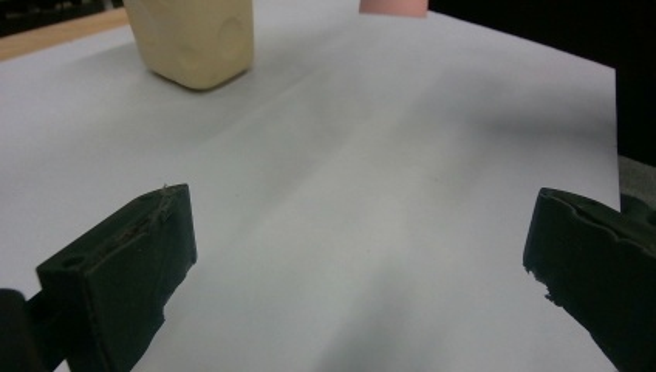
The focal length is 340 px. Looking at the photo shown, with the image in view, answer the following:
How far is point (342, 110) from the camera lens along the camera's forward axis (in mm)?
302

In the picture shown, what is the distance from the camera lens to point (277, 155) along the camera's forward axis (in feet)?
0.82

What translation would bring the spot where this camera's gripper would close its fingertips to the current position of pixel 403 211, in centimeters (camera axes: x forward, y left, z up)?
(11.2, -4.1, -0.9)

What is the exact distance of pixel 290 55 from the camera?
1.198ft

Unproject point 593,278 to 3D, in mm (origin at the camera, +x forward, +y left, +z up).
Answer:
(69, -55, -19)

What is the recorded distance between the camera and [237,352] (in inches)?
6.08

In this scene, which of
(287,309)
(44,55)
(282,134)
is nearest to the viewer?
(287,309)

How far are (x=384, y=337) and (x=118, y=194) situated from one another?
18.0 centimetres

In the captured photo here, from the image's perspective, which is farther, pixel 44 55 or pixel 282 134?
pixel 44 55

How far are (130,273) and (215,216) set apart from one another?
14.6 cm

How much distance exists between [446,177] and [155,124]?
0.747 ft

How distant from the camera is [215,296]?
0.563ft

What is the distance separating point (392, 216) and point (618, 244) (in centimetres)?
15.9

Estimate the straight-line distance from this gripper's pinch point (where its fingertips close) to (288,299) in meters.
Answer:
0.09

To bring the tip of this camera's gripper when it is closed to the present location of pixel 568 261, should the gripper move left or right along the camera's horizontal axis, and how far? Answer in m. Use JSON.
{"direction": "right", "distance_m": 0.044}

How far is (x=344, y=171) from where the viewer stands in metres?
0.25

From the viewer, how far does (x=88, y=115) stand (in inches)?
10.21

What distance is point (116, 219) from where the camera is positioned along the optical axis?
0.230 ft

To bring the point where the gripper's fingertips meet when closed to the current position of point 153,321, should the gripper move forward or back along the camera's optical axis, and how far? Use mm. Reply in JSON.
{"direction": "back", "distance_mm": 42}

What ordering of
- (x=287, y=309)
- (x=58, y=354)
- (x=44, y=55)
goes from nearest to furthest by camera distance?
(x=58, y=354) < (x=287, y=309) < (x=44, y=55)

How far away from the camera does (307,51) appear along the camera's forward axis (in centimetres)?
37.5

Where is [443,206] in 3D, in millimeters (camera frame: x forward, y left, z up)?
(233, -80, -14)

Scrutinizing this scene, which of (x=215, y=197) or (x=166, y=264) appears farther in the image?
(x=215, y=197)

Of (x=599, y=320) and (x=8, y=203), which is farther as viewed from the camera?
(x=8, y=203)

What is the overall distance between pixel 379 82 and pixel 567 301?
0.30 meters

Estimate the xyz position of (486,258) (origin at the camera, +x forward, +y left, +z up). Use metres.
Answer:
(0.207, -0.098, -0.044)

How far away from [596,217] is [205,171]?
0.21 metres
